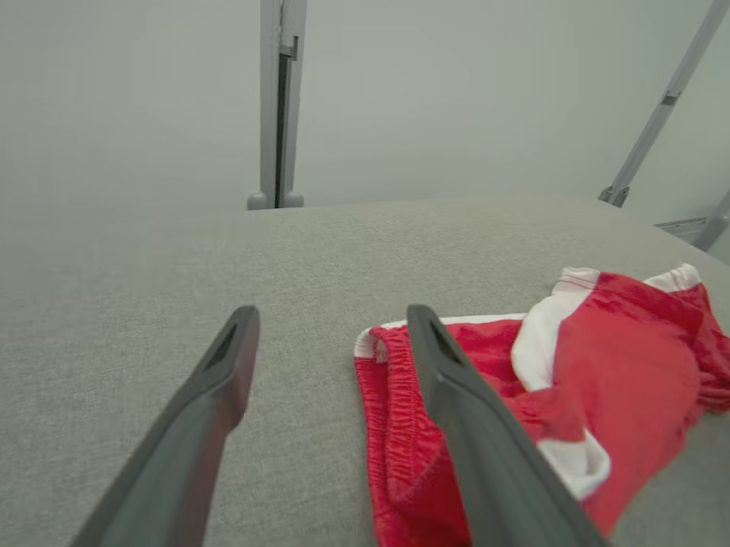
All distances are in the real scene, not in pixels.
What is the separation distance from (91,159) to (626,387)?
726 mm

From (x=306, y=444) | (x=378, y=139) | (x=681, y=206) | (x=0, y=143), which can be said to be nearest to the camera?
(x=306, y=444)

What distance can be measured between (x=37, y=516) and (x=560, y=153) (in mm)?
1153

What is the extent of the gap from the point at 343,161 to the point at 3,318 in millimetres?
627

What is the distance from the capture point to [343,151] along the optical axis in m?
0.750

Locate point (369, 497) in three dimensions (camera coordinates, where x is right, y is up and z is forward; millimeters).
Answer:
(3, -109, 176)

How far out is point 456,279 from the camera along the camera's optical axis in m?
0.337

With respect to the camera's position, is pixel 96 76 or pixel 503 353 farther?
pixel 96 76

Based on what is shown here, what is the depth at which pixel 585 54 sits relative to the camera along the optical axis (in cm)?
84.6

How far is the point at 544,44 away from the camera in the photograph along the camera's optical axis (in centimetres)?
79.2

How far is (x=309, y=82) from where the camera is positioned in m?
0.648

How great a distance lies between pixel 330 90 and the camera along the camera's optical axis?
26.37 inches

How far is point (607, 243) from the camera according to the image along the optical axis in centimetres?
47.3

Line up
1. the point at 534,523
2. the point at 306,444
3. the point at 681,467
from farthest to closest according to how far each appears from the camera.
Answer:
the point at 681,467 > the point at 306,444 > the point at 534,523

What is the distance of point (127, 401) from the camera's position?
19.0 cm

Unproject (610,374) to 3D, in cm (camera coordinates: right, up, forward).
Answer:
(14.1, -5.9, 21.8)

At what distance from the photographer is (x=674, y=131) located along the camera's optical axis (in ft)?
3.550

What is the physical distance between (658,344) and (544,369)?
9.4 cm

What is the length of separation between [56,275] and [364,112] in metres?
0.596

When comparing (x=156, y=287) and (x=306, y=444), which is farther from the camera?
(x=156, y=287)

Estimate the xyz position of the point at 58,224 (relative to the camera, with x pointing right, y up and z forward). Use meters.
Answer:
(-0.522, 0.085, 0.601)

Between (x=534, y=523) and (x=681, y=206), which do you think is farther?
(x=681, y=206)

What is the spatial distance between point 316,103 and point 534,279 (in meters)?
0.504
